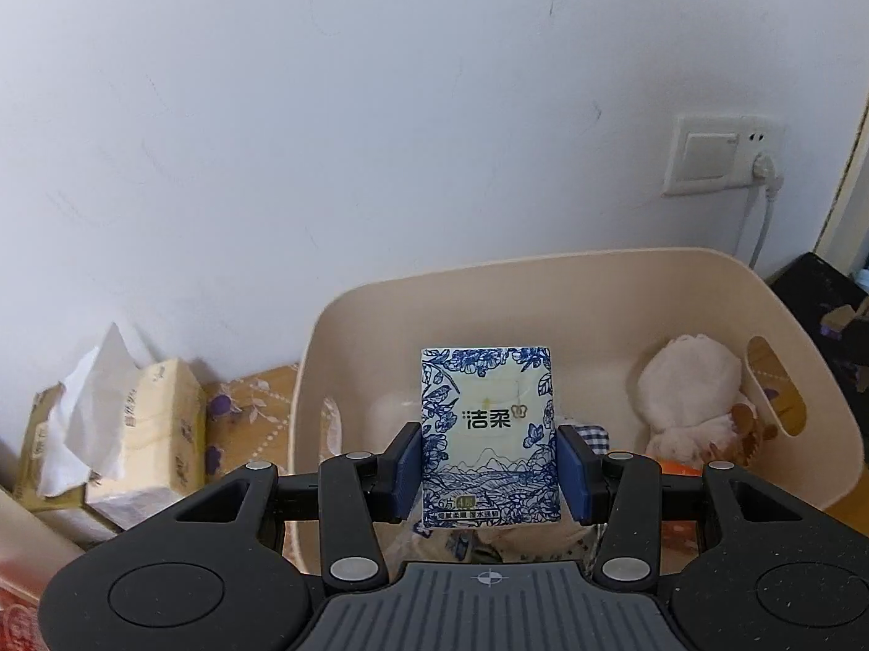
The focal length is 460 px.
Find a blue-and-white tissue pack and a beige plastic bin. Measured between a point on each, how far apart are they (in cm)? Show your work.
Blue-and-white tissue pack: at (490, 467), depth ≈ 13.5 cm
Beige plastic bin: at (603, 312), depth ≈ 32.9 cm
Gap across the image ≈ 9.8 cm
Depth gap = 32.9 − 13.5 = 19.4 cm
Total distance = √(gap across the image² + depth gap²) = √(9.8² + 19.4²) = 21.7 cm
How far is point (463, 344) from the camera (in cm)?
32.7
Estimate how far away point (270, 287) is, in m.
0.33
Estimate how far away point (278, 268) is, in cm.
32.5
